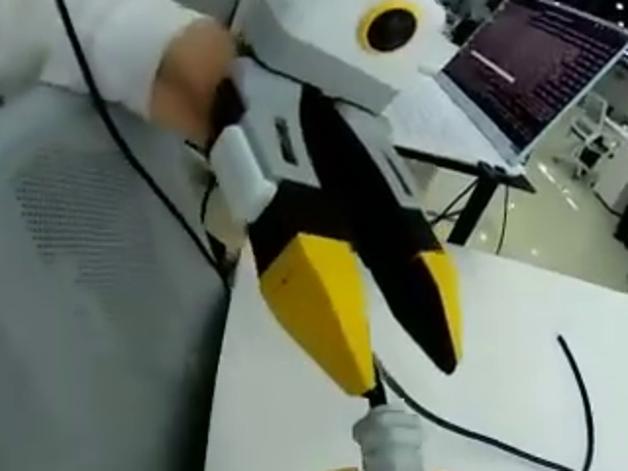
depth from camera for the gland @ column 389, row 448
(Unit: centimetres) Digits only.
11.0
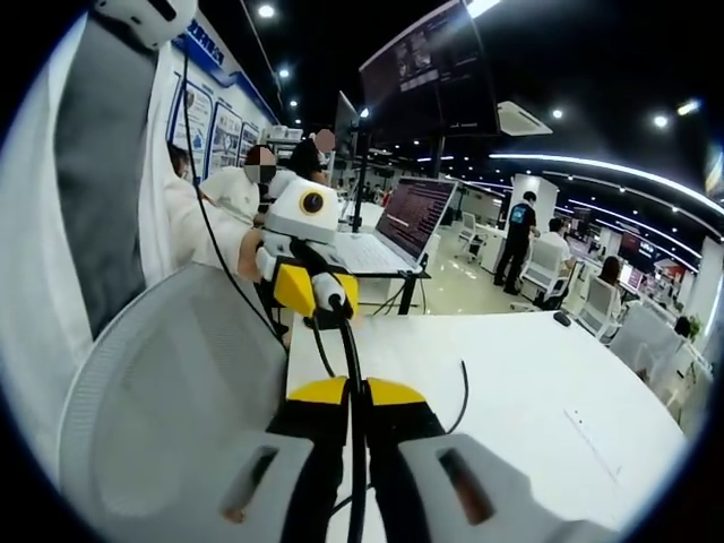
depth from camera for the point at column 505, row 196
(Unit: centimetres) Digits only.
485.5
